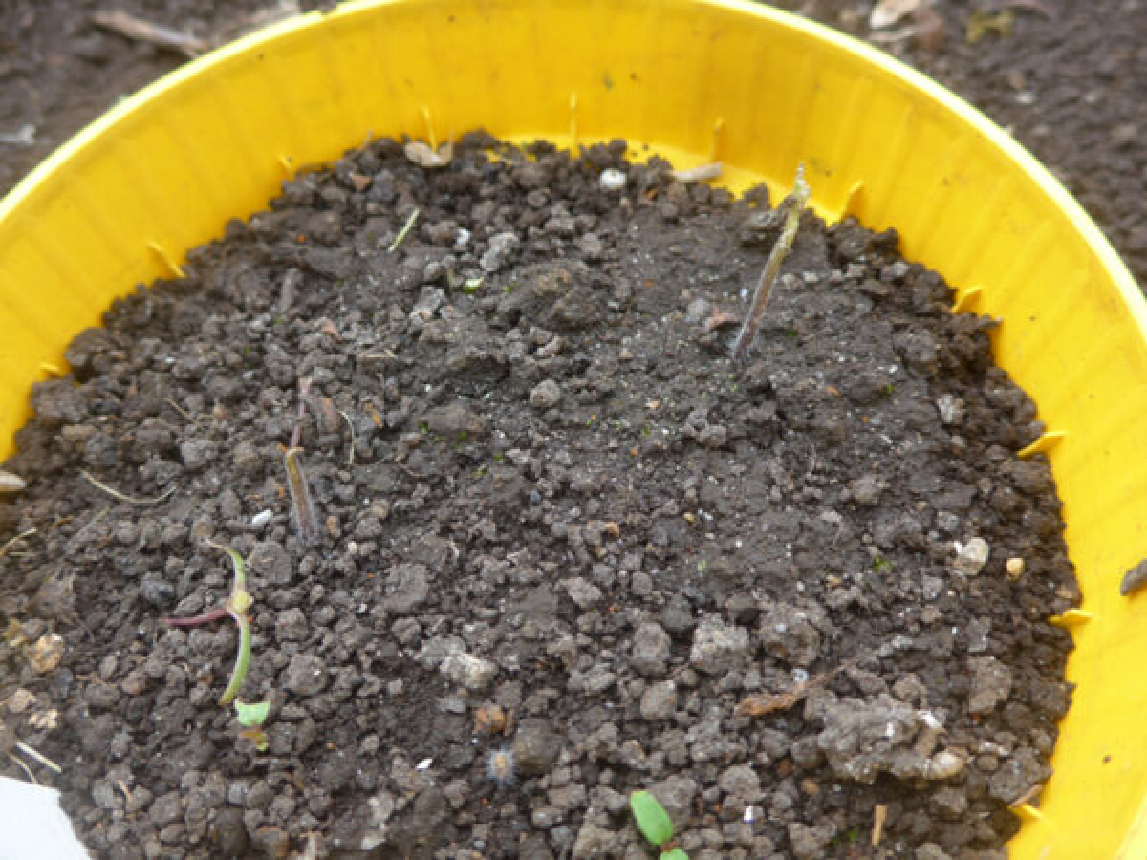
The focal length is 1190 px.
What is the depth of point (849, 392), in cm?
20.1
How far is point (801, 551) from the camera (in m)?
0.188
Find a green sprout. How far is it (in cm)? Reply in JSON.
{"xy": [773, 266], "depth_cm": 18.6}
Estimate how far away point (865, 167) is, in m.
0.220
